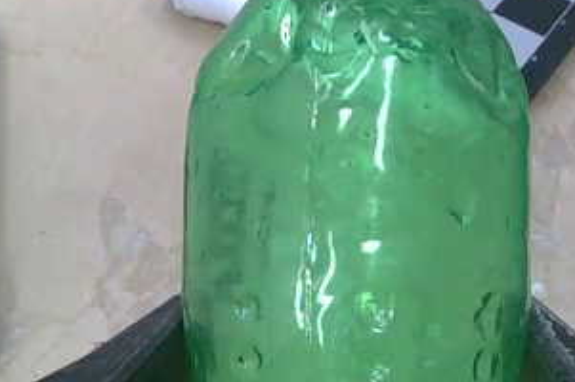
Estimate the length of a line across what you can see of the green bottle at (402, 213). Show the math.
True size ≈ 5.5 cm
Opposite edges: (186, 213), (526, 213)
Apparent size = 526 - 186 = 340 px
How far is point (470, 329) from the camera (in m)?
0.11
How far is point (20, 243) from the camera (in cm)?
38.0
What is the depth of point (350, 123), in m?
0.11
